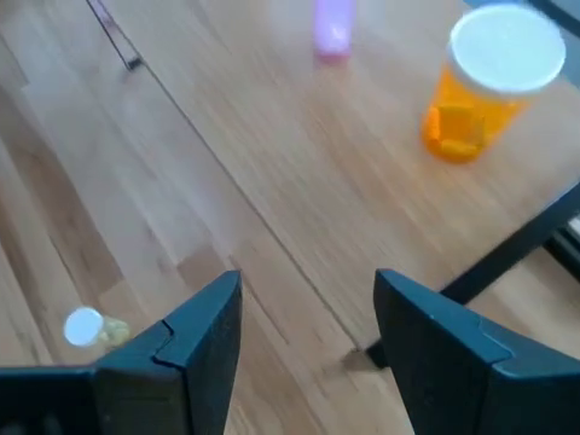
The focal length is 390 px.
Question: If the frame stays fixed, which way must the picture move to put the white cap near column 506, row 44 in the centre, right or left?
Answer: left

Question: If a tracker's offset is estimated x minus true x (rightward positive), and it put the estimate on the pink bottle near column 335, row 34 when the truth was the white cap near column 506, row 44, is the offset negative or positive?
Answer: negative

